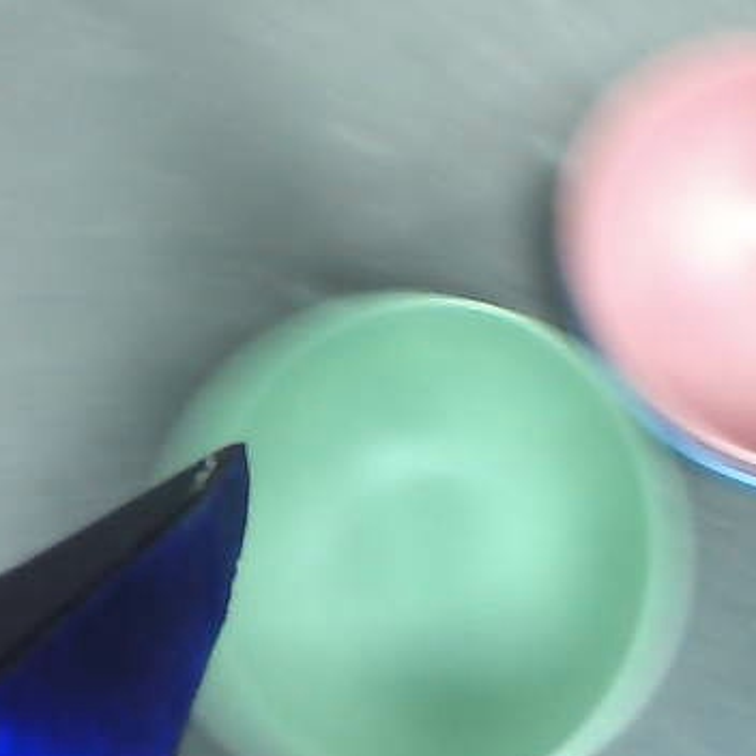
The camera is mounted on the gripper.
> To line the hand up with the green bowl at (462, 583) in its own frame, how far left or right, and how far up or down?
1.9 cm to the left, 16.0 cm down
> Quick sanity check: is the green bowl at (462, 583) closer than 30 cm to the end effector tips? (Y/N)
Y
